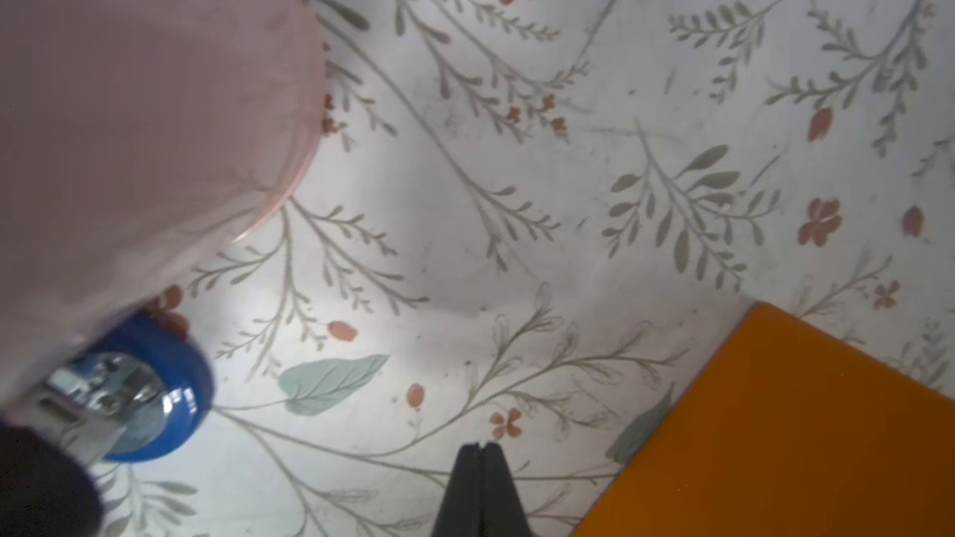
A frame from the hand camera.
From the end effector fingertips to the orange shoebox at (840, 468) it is 91 millimeters.
